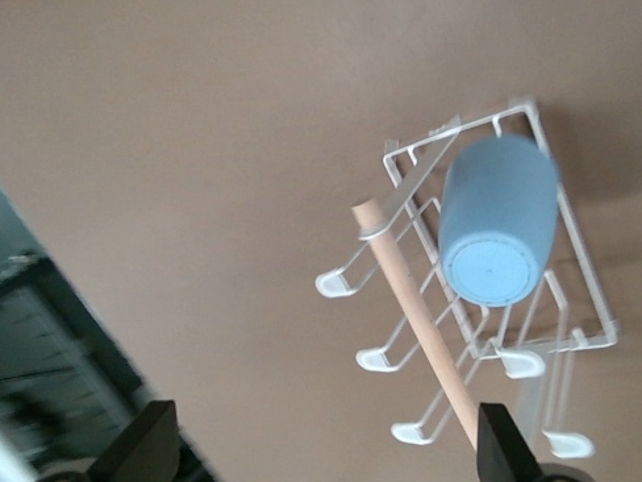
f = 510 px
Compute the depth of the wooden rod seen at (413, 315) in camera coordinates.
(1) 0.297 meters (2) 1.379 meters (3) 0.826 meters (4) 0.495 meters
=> (1)
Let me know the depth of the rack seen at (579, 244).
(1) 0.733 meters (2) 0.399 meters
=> (2)
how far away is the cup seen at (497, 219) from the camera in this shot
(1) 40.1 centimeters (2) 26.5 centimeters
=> (2)
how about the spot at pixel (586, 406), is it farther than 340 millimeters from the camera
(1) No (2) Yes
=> (2)
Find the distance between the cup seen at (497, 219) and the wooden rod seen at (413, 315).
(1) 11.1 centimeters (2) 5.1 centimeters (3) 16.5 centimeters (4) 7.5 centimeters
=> (4)
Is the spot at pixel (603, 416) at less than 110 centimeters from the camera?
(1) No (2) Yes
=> (2)
